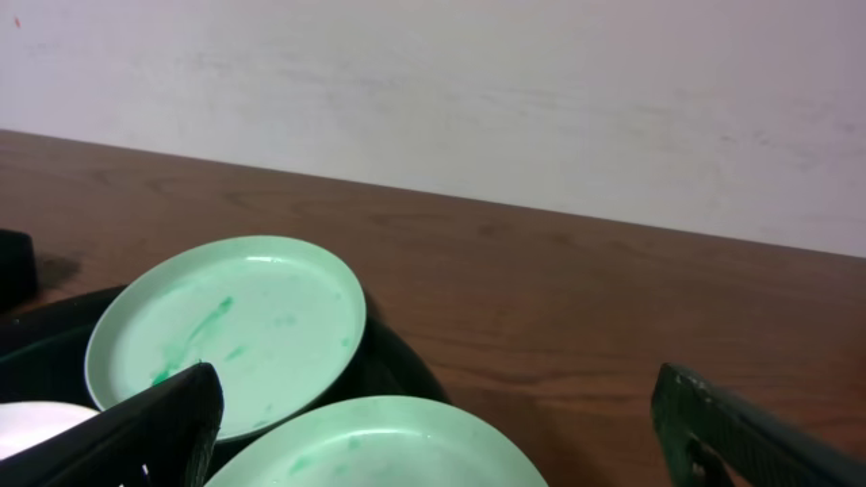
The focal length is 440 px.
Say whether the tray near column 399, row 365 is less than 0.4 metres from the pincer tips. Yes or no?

yes

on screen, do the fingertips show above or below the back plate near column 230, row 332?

In the picture, the fingertips are below the back plate near column 230, row 332.

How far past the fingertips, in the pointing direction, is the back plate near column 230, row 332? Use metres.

In the pointing direction, the distance still to close between the jaws and the back plate near column 230, row 332 is 0.189 metres.

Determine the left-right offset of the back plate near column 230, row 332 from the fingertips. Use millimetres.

Lining my fingers up with the back plate near column 230, row 332 takes a sideways move of 145 millimetres to the left.

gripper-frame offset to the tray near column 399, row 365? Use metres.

Using the gripper's own axes, the move from the fingertips to the tray near column 399, row 365 is 0.022 metres to the left, 0.138 metres down and 0.174 metres forward.

